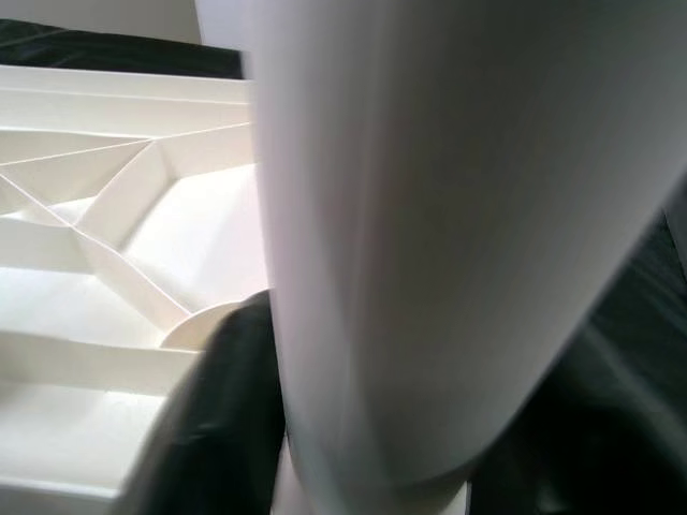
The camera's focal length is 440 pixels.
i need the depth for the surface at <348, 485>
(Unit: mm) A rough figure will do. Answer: ~64 millimetres
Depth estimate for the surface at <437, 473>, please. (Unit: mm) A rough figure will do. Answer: ~62 millimetres
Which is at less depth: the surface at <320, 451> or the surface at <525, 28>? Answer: the surface at <525, 28>
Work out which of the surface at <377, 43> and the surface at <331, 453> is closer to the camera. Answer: the surface at <377, 43>
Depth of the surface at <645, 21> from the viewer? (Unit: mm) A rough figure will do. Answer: ~39 millimetres
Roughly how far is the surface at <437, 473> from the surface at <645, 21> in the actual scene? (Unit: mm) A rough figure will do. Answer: ~58 millimetres
